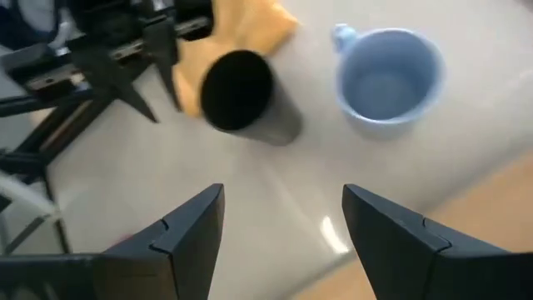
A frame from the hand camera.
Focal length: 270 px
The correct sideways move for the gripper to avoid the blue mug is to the left.
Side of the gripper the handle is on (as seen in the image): right
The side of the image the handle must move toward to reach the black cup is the left.
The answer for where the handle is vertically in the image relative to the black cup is up.
